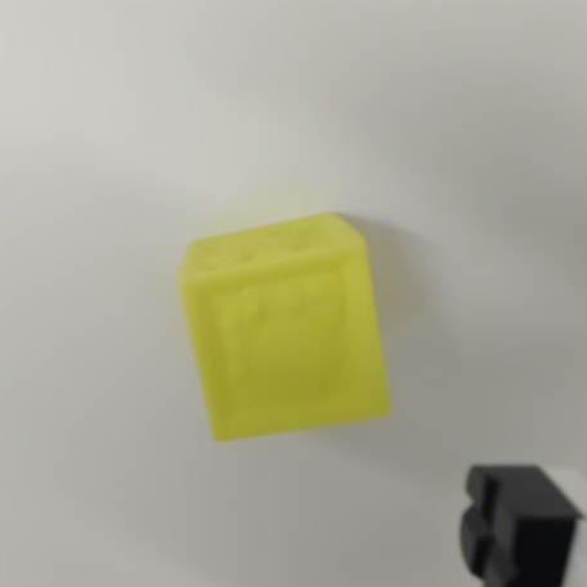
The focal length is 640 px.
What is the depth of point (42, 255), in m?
0.24
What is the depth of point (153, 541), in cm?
27.0
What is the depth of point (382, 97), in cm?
21.9
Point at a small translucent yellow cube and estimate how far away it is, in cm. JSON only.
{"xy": [278, 299], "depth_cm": 18.9}
